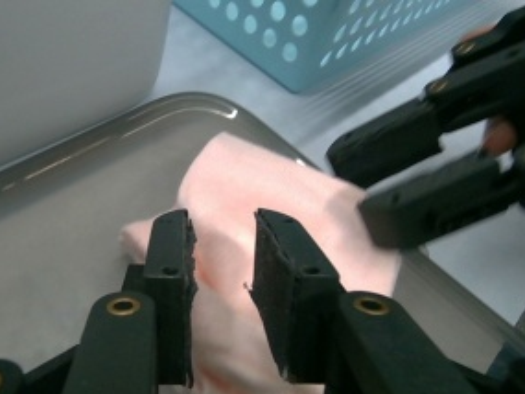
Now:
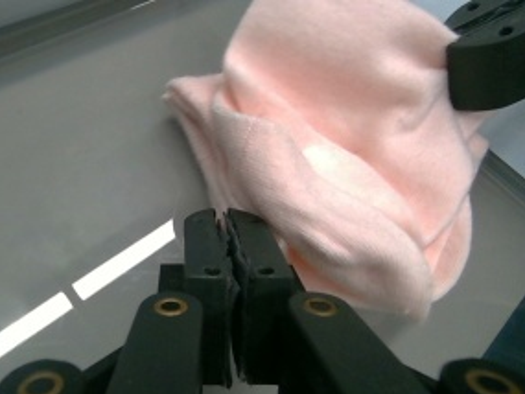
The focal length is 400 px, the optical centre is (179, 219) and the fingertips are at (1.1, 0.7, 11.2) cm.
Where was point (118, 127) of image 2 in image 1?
[78, 264]
